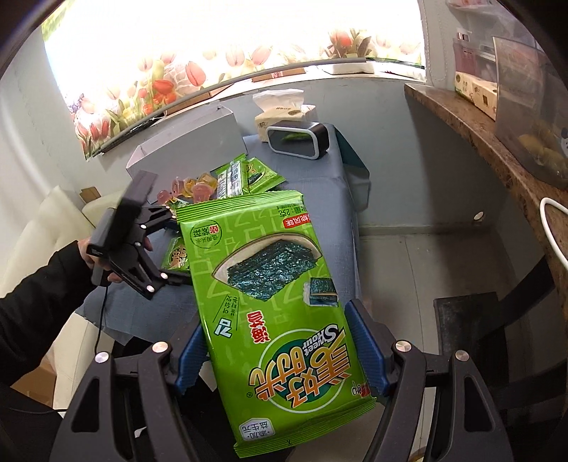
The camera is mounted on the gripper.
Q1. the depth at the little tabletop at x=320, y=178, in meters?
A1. 0.384 m

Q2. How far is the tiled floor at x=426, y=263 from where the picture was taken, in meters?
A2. 0.844 m

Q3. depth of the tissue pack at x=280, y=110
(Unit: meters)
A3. 0.465 m

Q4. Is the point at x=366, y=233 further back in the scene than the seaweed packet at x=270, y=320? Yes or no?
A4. yes

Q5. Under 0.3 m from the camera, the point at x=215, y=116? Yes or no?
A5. no

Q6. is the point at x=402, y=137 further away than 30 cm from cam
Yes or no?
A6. yes

